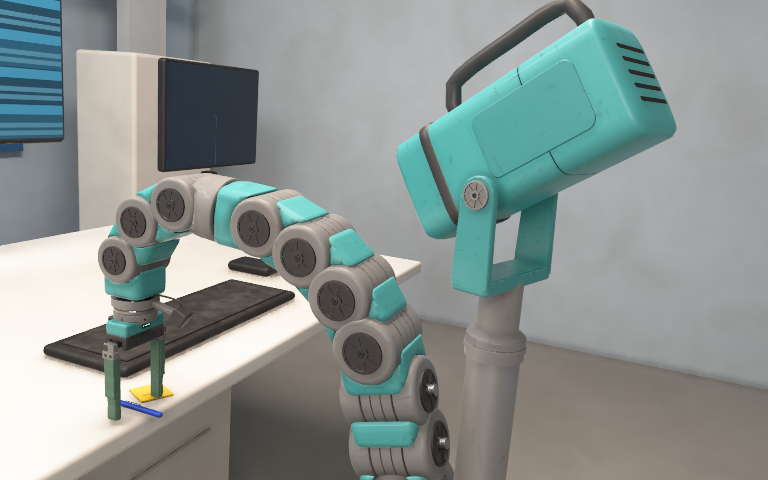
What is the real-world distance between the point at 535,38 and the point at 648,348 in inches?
66.46

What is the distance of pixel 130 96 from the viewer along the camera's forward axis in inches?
113.30

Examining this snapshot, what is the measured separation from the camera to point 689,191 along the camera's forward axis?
318.9cm

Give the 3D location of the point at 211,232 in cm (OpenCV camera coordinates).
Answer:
(-22.9, -1.0, 87.6)

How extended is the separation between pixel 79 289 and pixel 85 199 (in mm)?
1641

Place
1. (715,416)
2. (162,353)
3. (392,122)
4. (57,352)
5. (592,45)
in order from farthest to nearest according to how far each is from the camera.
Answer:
(392,122) > (715,416) > (57,352) > (162,353) > (592,45)

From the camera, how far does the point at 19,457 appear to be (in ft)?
2.898

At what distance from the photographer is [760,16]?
9.716 ft

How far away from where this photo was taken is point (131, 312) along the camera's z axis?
0.970m

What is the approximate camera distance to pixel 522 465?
2338 millimetres

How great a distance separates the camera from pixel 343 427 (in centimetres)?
251.0

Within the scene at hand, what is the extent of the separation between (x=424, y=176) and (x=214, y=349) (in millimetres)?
826

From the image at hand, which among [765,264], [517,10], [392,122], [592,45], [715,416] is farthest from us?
[392,122]

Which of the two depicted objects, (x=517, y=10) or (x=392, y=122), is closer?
(x=517, y=10)

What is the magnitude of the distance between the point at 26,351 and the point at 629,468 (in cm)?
202.6

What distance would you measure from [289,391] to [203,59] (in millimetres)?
2363

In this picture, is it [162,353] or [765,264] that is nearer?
[162,353]

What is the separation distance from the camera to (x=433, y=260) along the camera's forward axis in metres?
3.763

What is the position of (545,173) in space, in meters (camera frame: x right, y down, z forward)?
(0.132, -0.054, 0.537)

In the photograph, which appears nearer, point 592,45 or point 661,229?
point 592,45

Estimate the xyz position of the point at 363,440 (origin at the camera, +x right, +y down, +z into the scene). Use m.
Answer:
(-0.026, 0.254, 0.836)

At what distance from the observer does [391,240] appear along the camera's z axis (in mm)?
3846

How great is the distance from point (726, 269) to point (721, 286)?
8.7cm
